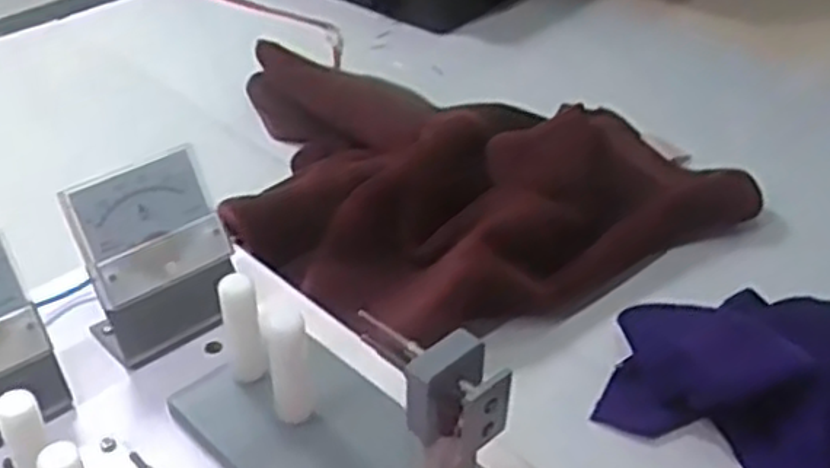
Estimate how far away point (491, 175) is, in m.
0.604
